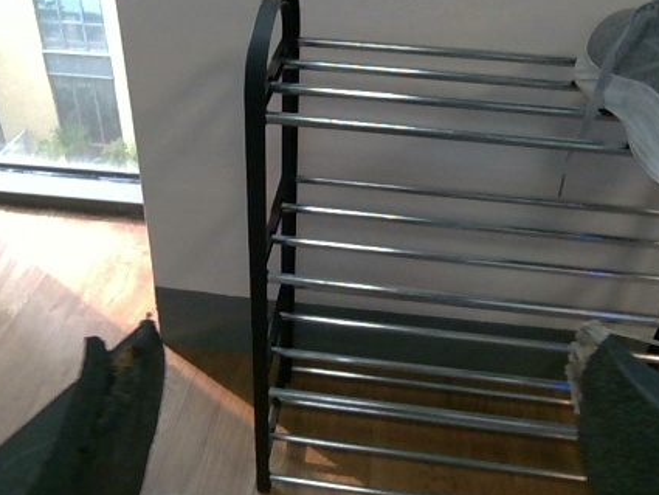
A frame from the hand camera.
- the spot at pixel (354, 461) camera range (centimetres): 75.2
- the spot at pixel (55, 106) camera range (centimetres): 108.1
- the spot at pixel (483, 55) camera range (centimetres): 55.7
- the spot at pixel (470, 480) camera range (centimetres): 73.9
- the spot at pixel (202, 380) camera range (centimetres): 85.3
